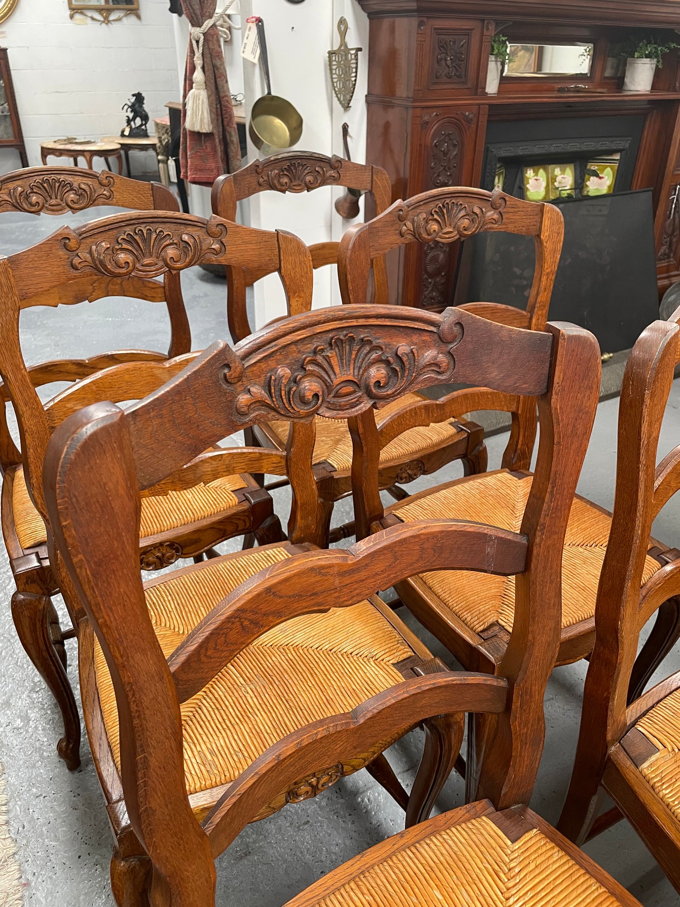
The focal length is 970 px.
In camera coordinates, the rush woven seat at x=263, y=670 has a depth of 1.2 m.
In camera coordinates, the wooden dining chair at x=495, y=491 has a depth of 1.6 m.
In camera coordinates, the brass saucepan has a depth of 2.7 m.
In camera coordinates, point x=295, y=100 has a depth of 2.8 m.
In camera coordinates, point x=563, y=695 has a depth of 1.7 m.
